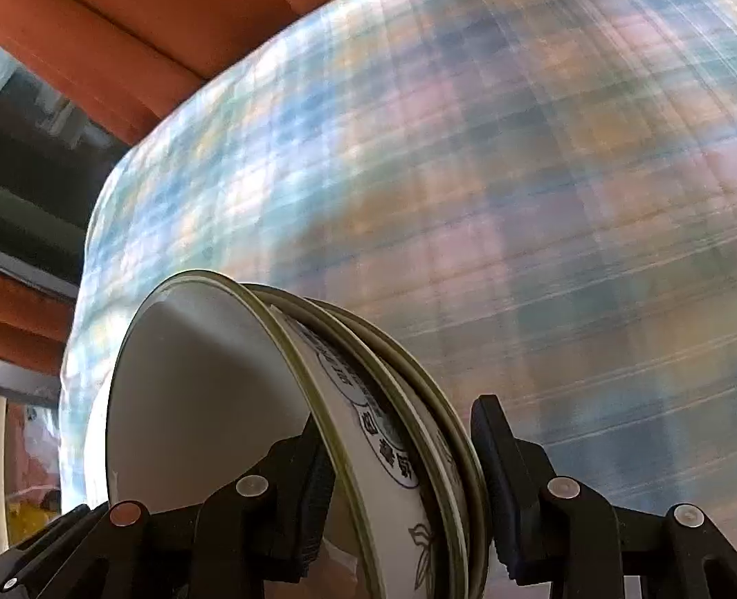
From the lens, the table at (616, 170) is about 20 centimetres away.
Along the camera's viewing axis, point (721, 354) is 15 centimetres out.
Measured from the camera, the farther of point (497, 376) and point (457, 174) is point (457, 174).
The depth at point (640, 489) is 15 centimetres.
The distance from the camera to point (158, 144) comes out to 51 centimetres.
The real-world distance between the table at (616, 170) and point (640, 489) is approximately 17 centimetres.
